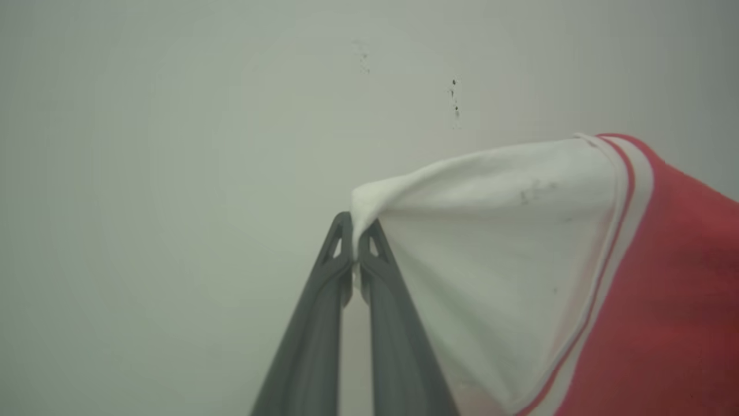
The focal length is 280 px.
Q1. What distance separates pixel 290,103 from the camera?
A1. That's 32.6 centimeters.

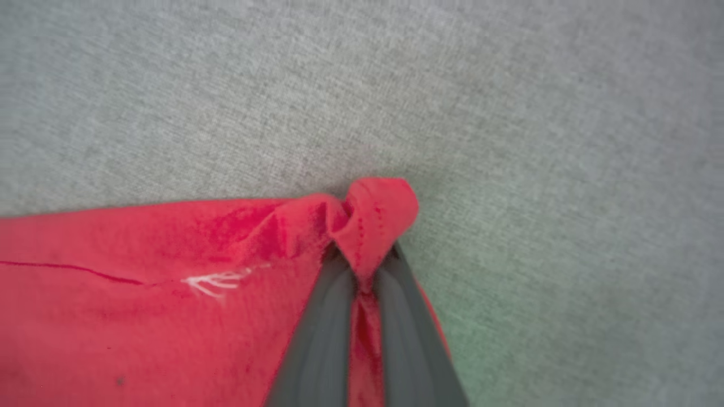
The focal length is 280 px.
Q2. What distance separates the garment at 373,215 from the camera?
A2. That's 7.9 centimeters.

